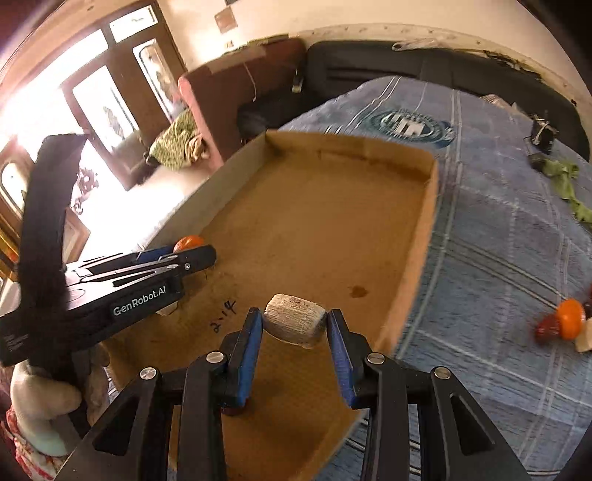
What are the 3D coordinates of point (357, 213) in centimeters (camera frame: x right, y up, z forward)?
(5.7, 3.6, 18.9)

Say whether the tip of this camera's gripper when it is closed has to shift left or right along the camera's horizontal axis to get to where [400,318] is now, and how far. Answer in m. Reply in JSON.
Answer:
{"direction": "right", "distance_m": 0.052}

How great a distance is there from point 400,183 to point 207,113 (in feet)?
4.386

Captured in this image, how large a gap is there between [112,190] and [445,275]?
348.1 cm

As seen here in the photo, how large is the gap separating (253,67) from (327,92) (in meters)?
0.503

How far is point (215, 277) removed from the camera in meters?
0.184

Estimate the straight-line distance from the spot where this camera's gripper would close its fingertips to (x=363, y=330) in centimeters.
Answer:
4.6

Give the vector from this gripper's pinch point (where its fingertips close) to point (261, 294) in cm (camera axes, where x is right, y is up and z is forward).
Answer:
(-2.4, 0.8, 3.6)

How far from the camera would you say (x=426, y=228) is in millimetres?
130

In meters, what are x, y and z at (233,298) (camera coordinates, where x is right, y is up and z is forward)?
(-0.045, -0.032, 0.168)

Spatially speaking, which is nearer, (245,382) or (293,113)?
(245,382)

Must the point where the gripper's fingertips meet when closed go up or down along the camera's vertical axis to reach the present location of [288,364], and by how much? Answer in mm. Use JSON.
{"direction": "down", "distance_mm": 32}

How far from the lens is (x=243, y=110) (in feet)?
3.865

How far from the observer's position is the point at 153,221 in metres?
1.671

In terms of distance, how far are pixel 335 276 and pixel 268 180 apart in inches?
5.66

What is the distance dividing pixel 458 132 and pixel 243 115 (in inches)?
50.14

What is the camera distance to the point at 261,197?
23.1 centimetres

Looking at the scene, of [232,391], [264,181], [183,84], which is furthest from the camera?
[183,84]

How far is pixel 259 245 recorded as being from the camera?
193mm

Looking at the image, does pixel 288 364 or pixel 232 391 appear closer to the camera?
pixel 232 391

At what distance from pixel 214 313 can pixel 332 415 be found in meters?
0.111

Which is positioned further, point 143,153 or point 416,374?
point 143,153

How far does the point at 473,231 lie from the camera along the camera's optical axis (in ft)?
0.504

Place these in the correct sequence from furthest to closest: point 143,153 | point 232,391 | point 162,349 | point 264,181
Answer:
point 143,153 > point 264,181 > point 162,349 > point 232,391

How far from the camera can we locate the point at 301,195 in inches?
8.60

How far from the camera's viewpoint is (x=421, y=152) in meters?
0.169

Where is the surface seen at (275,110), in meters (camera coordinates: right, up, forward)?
(-0.099, 0.844, 1.132)
